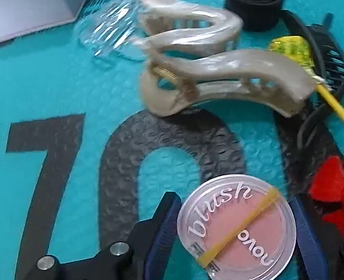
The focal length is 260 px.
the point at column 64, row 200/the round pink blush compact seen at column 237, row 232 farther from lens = The point at column 64, row 200.
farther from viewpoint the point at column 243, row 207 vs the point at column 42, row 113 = The point at column 42, row 113.
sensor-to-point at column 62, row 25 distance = 202mm.
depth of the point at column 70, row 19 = 196mm.
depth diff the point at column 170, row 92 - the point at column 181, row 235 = 26mm.
